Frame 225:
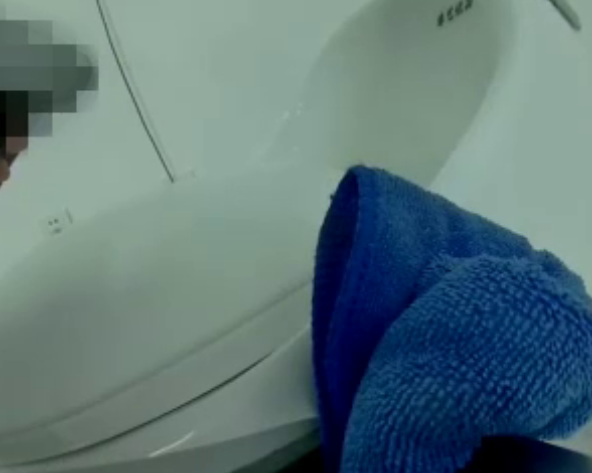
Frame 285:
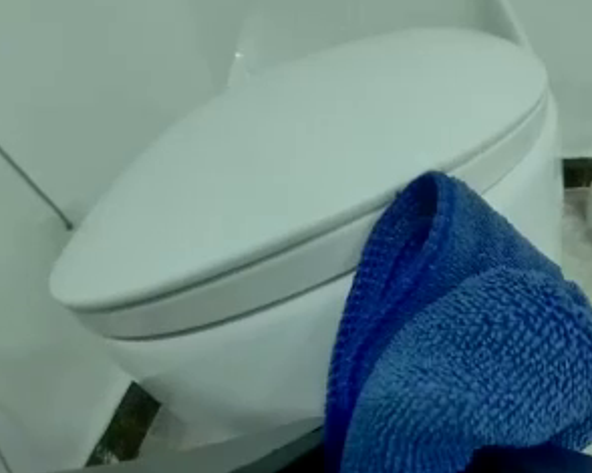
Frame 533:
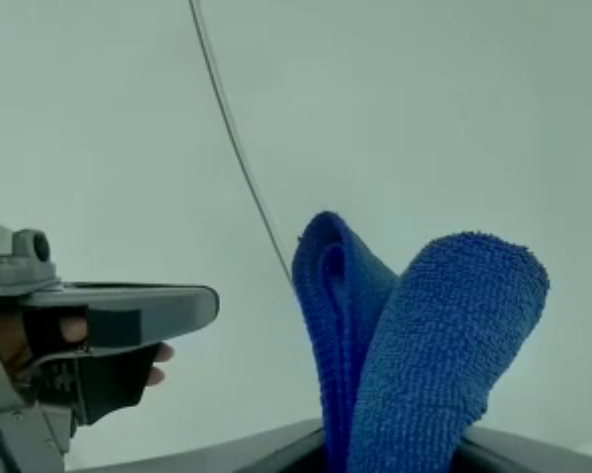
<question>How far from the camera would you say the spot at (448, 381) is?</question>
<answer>About 5.8 cm</answer>
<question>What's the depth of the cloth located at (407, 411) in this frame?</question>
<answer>About 5.7 cm</answer>
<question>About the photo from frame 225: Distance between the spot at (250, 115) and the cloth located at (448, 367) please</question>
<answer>About 84.0 cm</answer>
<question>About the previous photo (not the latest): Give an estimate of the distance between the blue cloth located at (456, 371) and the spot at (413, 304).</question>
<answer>About 2.3 cm</answer>
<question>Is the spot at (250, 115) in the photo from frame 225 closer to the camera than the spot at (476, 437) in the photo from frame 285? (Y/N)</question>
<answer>N</answer>
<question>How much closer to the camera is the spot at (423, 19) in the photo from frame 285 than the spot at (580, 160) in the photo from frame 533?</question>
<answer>17.5 cm</answer>
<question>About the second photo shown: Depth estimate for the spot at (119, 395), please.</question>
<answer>About 58.2 cm</answer>
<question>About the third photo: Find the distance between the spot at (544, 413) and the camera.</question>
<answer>About 70.0 cm</answer>
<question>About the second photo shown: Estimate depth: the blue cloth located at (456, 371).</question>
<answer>About 6.4 cm</answer>
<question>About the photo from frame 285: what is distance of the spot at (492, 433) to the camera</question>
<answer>About 5.4 cm</answer>
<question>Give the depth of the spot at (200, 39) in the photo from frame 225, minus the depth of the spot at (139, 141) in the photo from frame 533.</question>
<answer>12.2 cm</answer>
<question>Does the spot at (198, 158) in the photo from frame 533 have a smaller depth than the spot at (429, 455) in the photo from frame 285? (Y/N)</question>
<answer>N</answer>
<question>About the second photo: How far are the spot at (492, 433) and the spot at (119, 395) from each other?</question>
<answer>About 73.3 cm</answer>
